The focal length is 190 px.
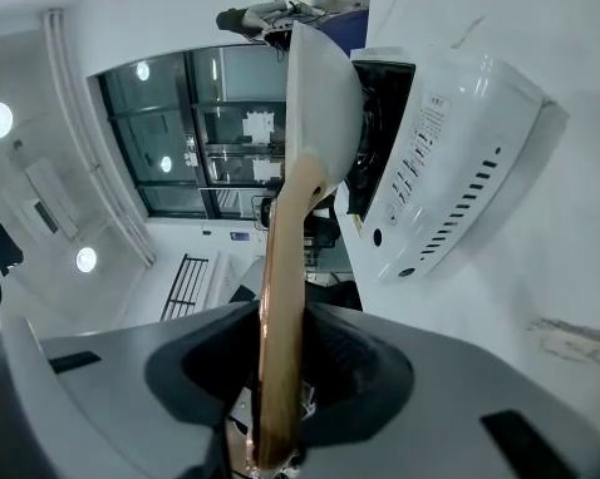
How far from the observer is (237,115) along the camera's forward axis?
8.368 feet

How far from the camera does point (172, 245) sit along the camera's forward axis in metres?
4.441

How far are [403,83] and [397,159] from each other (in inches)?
3.26

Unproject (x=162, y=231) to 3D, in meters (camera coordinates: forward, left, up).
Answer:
(4.059, 3.407, 0.114)

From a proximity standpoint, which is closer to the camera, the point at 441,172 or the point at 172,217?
the point at 441,172

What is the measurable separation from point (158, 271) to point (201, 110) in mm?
4201

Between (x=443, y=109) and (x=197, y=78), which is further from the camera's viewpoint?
(x=197, y=78)

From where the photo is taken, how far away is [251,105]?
2443 millimetres

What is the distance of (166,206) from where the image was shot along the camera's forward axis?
12.982ft

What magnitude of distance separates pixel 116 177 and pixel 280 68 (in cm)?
382.9

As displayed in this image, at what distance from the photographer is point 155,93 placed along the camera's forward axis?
2052mm

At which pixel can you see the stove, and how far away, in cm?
(441, 168), 13.0 cm

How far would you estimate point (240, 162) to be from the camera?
126.34 inches

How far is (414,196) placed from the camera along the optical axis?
0.542 ft

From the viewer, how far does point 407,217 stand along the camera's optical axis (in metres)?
0.181

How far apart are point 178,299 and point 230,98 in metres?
4.405

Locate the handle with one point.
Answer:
(280,301)

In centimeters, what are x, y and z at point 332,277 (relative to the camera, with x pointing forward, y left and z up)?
(190.0, -31.9, -38.5)

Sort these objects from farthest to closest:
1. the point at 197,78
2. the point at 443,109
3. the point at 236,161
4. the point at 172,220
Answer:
the point at 172,220 → the point at 236,161 → the point at 197,78 → the point at 443,109
